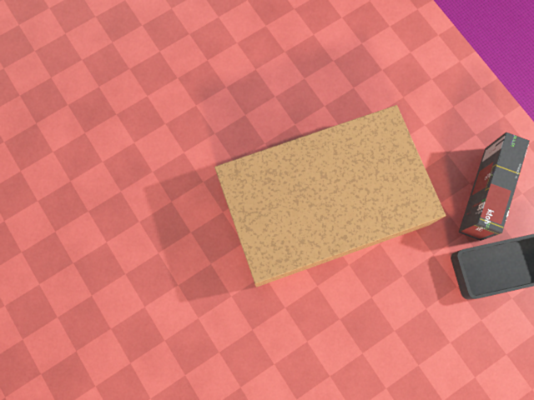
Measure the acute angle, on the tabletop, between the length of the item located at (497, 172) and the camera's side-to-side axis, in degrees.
68°

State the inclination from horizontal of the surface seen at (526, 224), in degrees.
0°

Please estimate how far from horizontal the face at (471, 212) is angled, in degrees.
90°

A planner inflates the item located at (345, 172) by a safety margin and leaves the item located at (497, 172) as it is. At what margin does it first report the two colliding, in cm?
3.6cm

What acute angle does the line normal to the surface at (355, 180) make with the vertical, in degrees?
0°

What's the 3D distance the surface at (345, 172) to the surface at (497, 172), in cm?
17.3cm

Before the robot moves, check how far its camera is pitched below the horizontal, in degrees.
77°

